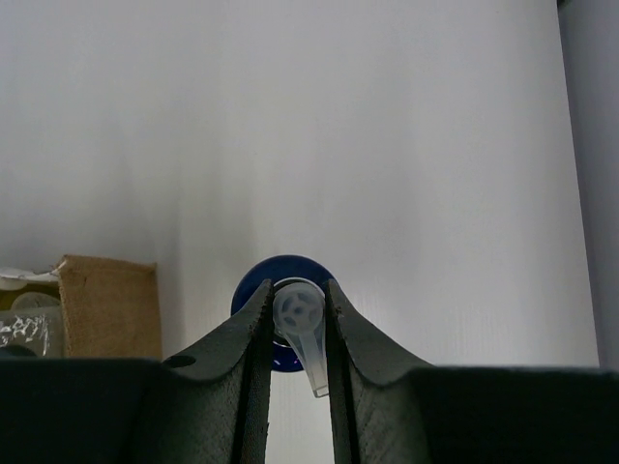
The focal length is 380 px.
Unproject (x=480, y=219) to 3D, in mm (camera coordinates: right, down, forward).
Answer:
(190, -17, 420)

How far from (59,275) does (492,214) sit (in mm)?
410

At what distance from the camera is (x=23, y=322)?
0.712ft

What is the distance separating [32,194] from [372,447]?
444 mm

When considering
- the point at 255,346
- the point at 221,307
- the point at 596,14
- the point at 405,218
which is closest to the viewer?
the point at 255,346

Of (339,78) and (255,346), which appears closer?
(255,346)

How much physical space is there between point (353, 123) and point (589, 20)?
1.044 feet

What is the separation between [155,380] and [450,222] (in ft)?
1.365

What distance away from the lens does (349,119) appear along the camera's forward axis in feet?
1.388

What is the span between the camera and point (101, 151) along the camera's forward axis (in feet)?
1.298

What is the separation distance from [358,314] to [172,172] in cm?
34.2

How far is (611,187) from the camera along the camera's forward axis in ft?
1.373

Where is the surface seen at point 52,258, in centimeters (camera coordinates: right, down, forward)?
(-25.8, 2.3, 37.8)

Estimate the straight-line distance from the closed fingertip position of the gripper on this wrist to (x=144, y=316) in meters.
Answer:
0.248

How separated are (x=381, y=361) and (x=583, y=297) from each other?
0.453m

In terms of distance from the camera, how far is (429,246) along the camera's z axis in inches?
16.22

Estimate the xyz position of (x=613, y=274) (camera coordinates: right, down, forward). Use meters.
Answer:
(0.338, 0.043, 0.416)

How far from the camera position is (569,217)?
430mm

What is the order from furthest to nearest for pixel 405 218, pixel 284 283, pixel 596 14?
pixel 596 14
pixel 405 218
pixel 284 283

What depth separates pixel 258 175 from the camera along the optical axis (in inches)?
15.98

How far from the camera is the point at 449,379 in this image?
3.5 centimetres

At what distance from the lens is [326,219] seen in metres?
0.406

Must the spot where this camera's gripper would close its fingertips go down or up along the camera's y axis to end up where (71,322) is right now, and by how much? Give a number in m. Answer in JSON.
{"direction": "down", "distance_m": 0.033}

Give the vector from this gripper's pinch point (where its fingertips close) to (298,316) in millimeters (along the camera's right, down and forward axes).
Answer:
(0, 9, -13)

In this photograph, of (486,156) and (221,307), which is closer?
(221,307)

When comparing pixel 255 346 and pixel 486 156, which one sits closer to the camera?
pixel 255 346

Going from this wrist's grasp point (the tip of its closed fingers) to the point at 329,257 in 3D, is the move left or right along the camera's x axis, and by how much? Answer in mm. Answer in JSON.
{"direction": "right", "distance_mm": 25}
